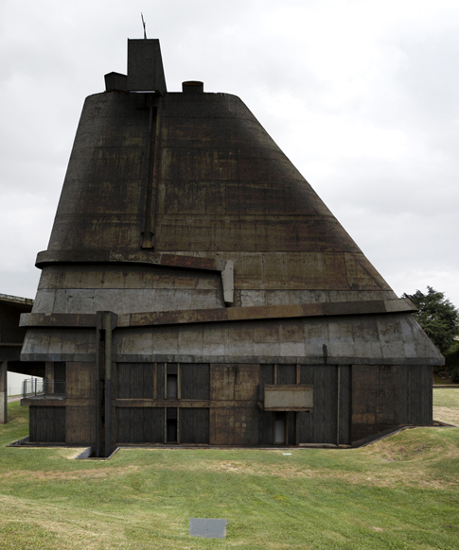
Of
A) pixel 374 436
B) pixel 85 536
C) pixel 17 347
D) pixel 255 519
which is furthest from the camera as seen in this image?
pixel 17 347

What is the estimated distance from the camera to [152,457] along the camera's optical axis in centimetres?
1989

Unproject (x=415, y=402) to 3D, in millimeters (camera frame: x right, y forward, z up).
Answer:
(9925, 24167, -6777)

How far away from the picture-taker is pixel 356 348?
80.1 feet

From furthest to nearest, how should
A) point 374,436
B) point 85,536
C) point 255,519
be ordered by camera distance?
point 374,436 → point 255,519 → point 85,536

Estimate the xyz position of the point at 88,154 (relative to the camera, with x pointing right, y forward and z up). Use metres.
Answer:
(-8.71, 28.02, 7.45)

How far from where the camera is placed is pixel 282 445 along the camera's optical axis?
77.5 ft

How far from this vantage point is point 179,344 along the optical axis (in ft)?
79.4

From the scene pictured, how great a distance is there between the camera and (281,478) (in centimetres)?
1718

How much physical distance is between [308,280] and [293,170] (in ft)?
24.1

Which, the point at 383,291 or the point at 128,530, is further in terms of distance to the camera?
the point at 383,291

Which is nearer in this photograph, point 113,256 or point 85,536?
point 85,536

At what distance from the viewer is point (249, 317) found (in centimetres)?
2424

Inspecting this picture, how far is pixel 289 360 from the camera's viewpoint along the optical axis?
78.5ft

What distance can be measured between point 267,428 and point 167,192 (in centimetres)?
1453

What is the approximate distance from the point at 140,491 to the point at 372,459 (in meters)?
10.1

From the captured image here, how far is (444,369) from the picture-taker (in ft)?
211

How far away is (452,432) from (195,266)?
49.8 ft

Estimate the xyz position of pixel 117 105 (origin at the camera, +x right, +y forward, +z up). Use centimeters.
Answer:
(-718, 2920, 1092)

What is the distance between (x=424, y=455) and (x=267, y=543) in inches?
450

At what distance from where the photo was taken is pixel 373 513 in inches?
538

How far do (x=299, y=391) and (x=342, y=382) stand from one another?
272 centimetres

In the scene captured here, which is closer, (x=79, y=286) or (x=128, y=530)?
(x=128, y=530)
